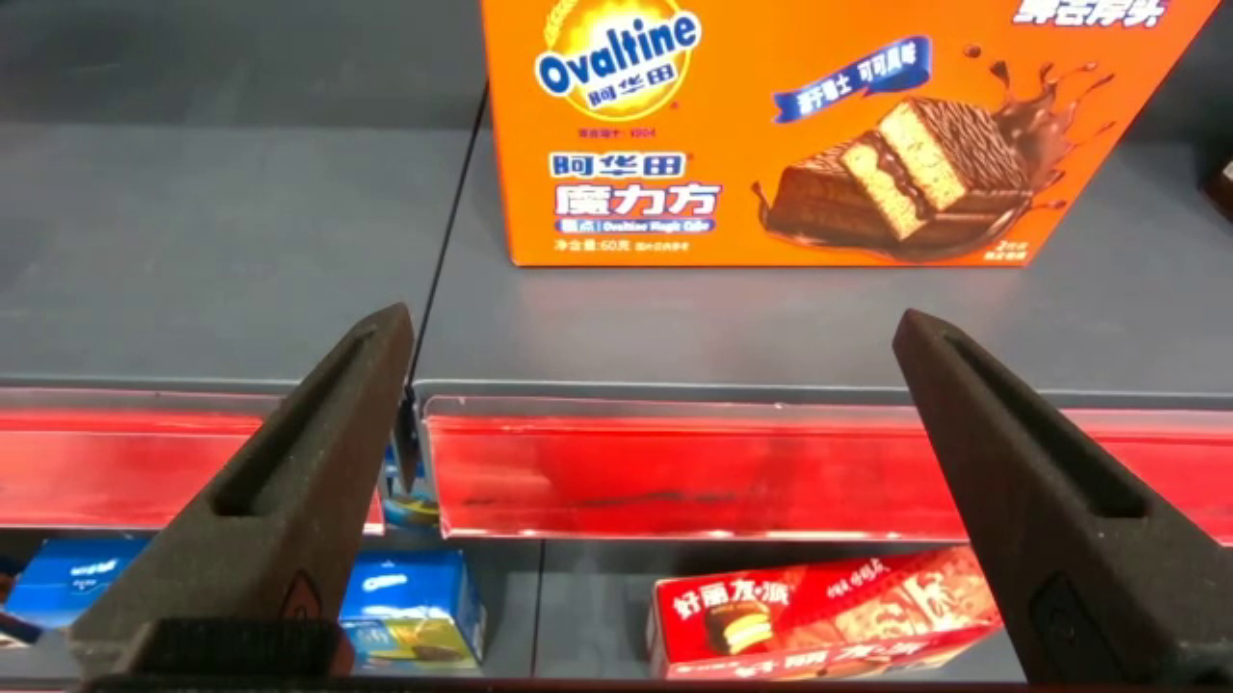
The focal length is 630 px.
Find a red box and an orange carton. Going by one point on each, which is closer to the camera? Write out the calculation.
Red box: at (844, 618), depth ≈ 44.1 cm
Orange carton: at (773, 131), depth ≈ 18.1 cm
Depths: 18.1 < 44.1
Closer to the camera: orange carton
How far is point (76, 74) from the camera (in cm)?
29.0
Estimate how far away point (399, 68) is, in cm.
29.5
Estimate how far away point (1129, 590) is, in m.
0.067
